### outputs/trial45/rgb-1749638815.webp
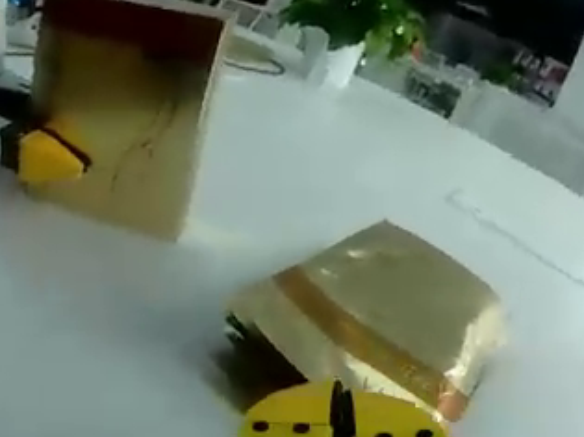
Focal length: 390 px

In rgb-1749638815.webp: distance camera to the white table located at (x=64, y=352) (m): 0.166
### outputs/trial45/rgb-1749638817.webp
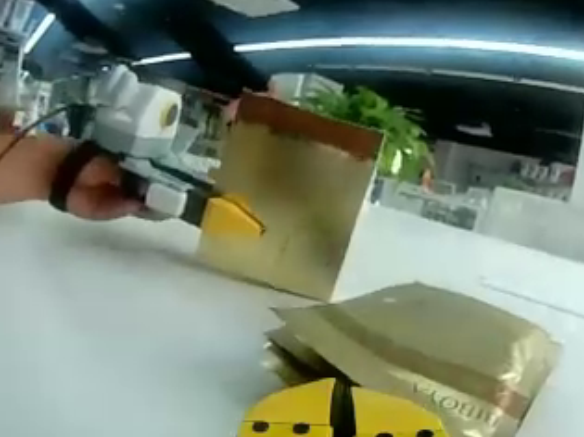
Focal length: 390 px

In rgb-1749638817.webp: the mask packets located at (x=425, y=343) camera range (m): 0.195
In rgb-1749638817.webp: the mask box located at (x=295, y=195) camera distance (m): 0.318
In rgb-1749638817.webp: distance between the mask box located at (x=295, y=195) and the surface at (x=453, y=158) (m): 5.961
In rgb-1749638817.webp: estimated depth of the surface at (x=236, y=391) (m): 0.180
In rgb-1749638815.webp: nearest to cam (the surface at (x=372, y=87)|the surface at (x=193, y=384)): surface at (x=193, y=384)
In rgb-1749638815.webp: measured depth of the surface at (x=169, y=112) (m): 0.221
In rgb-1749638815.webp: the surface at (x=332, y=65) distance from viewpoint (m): 0.893
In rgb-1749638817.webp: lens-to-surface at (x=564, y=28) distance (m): 2.850
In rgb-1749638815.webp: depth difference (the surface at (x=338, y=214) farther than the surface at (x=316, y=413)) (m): 0.286
